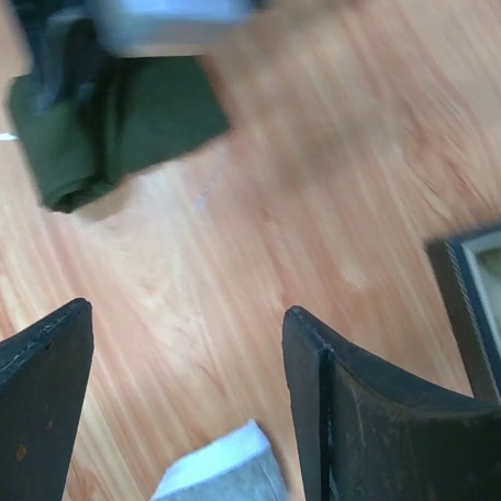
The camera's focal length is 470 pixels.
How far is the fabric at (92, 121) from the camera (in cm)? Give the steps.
Actual size ≈ 12.4 cm
Edges: (25, 154), (201, 69)
Size in the image = √((201 − 25)² + (154 − 69)²) = 195 px
Distance = focal length × actual size ÷ size in the image = 470 × 12.4 ÷ 195 = 29.9 cm
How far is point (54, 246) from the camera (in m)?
0.326
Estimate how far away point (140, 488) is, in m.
0.318
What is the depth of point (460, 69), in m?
0.282
